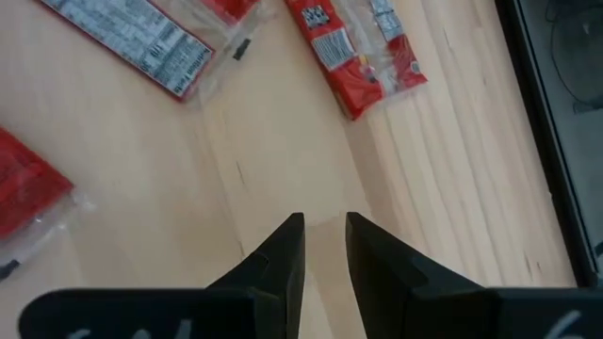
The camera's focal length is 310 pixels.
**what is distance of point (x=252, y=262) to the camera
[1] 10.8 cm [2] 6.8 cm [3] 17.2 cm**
2

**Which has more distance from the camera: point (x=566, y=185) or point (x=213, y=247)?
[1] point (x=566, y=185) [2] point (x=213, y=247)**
1

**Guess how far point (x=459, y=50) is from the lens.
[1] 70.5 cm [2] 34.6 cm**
2

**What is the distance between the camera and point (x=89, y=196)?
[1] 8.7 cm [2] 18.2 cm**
2

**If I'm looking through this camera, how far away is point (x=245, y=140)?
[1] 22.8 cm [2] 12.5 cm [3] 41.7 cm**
1

